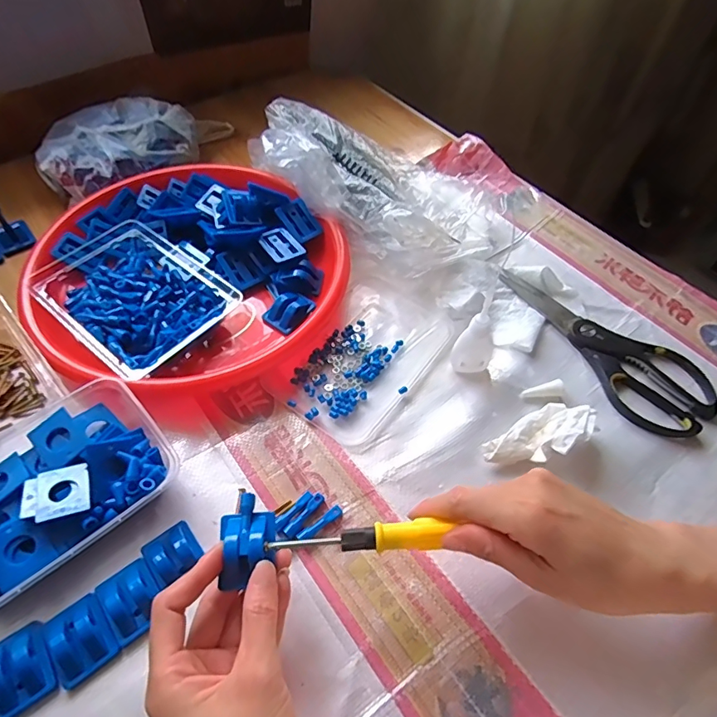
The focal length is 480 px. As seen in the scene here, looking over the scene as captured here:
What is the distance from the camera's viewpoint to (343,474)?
374 mm

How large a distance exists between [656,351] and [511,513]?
11.01 inches

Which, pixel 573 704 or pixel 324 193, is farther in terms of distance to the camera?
pixel 324 193

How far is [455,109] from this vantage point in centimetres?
115.3

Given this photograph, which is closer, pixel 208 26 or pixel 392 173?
pixel 392 173

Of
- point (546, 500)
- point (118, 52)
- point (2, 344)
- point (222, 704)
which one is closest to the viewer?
point (222, 704)

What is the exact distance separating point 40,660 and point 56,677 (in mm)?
14

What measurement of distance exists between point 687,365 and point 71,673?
0.533 m

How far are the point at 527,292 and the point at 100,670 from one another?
464mm

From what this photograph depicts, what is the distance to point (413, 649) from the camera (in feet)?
0.998

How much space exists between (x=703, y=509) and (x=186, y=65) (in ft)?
2.645

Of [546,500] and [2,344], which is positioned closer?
[546,500]

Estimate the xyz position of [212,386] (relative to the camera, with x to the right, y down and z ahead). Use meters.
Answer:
(-0.128, 0.024, 0.417)

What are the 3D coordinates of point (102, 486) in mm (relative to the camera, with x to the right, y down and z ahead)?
(-182, 91, 339)

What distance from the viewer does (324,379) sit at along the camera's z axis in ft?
1.383

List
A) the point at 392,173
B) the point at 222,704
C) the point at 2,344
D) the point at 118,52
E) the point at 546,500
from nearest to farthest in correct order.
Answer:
the point at 222,704, the point at 546,500, the point at 2,344, the point at 392,173, the point at 118,52

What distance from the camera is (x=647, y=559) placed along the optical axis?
0.865ft

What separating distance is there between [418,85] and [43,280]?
3.254ft

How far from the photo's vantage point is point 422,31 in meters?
1.012

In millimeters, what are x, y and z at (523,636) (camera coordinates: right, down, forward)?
(108, 182, 310)

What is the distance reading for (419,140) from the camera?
2.238 ft

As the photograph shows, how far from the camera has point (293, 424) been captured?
401 millimetres

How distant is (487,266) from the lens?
508 mm
